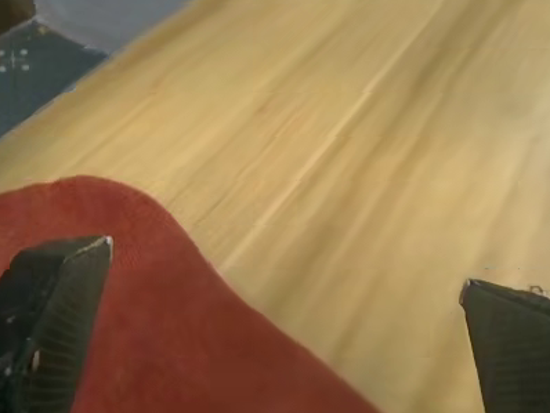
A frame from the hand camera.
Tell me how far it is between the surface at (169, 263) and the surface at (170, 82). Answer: About 4 inches
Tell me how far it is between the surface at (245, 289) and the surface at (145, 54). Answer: About 5 inches
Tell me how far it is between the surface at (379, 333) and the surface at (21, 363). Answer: About 6 inches
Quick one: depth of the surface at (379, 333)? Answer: About 8 inches
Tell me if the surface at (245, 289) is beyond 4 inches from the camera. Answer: Yes
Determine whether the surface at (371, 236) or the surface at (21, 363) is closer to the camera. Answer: The surface at (21, 363)
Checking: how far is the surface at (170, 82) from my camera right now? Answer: About 10 inches
